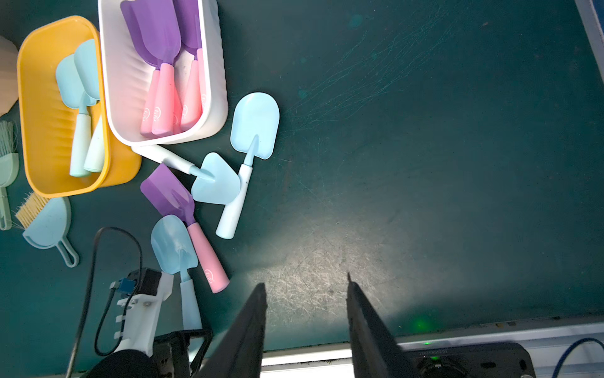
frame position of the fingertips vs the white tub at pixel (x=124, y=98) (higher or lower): lower
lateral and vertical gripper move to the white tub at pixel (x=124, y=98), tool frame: left by 0.270 metres, up by 0.048 metres
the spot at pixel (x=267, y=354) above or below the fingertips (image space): below
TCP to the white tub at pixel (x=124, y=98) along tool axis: 0.272 metres
